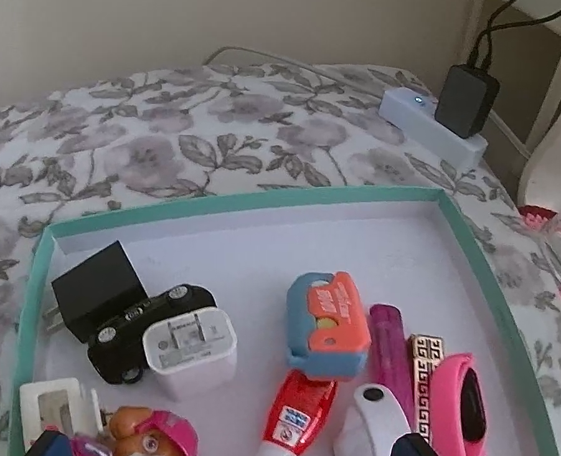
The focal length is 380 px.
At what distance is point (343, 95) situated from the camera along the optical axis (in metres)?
0.43

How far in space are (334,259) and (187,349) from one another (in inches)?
5.06

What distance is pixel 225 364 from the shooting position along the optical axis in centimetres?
17.0

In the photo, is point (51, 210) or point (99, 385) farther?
point (51, 210)

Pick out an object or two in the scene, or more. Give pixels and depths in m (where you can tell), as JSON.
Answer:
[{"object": "black charger", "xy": [98, 297], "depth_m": 0.194}, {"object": "red glue bottle", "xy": [294, 428], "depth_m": 0.161}, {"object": "white band", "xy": [368, 431]}, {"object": "black plug", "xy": [467, 99], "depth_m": 0.319}, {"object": "white charger", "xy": [191, 356], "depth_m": 0.161}, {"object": "black toy car", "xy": [129, 341], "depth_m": 0.176}]

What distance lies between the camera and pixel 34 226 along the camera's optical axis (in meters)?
0.27

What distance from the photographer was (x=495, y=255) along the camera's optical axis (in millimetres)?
283

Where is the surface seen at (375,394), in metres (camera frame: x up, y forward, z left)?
(-0.073, 0.159, -0.045)

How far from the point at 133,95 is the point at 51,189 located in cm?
16.9

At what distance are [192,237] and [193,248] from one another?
10mm

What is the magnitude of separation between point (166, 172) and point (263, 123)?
11.2cm

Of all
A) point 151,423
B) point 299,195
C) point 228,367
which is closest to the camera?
point 151,423

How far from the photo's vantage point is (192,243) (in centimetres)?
25.9

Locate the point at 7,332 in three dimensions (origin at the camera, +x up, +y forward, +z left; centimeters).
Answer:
(-6.2, 20.5, 18.5)

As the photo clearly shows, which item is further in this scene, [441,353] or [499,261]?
[499,261]

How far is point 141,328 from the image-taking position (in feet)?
0.59

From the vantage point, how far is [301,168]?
32.6cm

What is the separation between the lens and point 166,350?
0.16 meters
